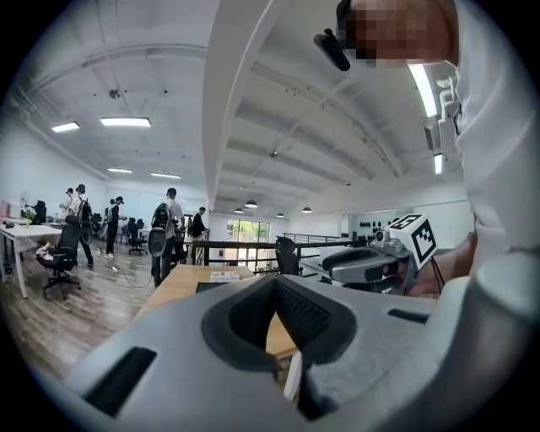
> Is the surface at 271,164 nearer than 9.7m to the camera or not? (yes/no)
Yes.
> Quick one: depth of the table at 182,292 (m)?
It's 0.66m away.
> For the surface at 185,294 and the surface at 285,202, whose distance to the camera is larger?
I'd go with the surface at 285,202.
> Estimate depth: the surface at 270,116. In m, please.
Around 2.50m.
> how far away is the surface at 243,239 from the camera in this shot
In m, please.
The camera is 6.26m from the surface at 243,239.
